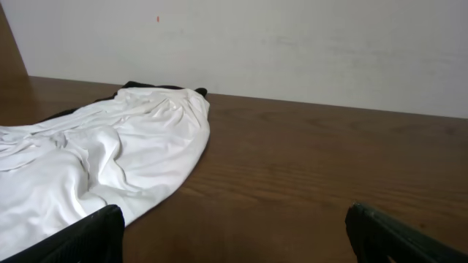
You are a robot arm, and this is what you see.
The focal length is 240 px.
How far forward, along the gripper's axis, is the hemmed white fabric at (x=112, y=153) from the tips of the jaws in mm? Answer in JSON. -> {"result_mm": 215}
What's the sideways correction so the jaws line up with the hemmed white fabric in mm? Answer in JSON. Positive means right. -> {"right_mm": -173}
